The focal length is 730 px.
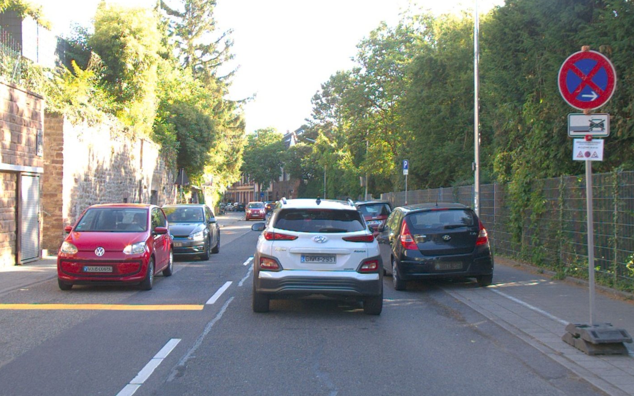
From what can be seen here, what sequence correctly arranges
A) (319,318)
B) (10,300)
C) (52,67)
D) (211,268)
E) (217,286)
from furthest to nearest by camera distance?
(52,67) > (211,268) > (217,286) > (10,300) > (319,318)

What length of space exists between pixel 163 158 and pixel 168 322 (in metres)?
25.1

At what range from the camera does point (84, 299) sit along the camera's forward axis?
11.1 metres

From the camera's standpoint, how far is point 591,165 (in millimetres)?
13492

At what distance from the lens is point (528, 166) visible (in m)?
17.4

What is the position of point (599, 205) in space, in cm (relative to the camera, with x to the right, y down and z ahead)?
(499, 13, 1317)

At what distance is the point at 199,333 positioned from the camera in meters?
8.32

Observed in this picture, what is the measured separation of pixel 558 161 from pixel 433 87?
14521 mm

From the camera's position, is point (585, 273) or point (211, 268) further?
point (211, 268)

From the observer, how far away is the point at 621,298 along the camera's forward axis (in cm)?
1108

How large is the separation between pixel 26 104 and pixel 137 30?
828 cm

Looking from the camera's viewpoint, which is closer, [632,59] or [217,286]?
[632,59]

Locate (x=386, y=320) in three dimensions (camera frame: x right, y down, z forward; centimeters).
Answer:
(91, 153, 962)

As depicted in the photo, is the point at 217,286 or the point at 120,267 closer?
the point at 120,267

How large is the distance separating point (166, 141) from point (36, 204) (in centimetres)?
1702

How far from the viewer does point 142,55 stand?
24.3 metres

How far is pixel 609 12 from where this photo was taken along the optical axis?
37.2 feet

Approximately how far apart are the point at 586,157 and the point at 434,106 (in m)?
14.8

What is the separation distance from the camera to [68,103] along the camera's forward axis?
2001cm

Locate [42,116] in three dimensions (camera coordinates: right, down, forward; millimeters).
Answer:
(-6878, -1956, 17916)

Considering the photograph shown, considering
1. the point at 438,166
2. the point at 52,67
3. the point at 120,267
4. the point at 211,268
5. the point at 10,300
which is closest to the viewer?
the point at 10,300

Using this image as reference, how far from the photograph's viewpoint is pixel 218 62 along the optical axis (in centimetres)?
6579

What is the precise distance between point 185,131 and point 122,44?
1332 centimetres
